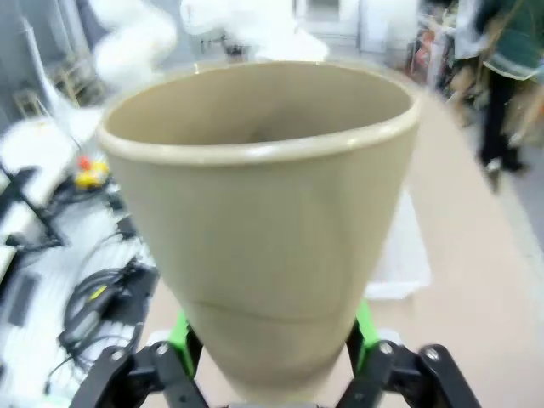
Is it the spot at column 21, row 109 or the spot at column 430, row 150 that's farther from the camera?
the spot at column 21, row 109
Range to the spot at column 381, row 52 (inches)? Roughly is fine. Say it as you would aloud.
one hundred twenty-one inches
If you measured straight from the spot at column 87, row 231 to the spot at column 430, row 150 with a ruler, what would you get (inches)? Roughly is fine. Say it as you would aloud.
thirty-three inches
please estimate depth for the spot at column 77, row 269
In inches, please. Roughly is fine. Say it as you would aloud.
twenty-five inches
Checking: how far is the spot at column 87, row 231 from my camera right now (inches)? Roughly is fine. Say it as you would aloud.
twenty-seven inches
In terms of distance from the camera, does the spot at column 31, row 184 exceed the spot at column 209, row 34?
yes
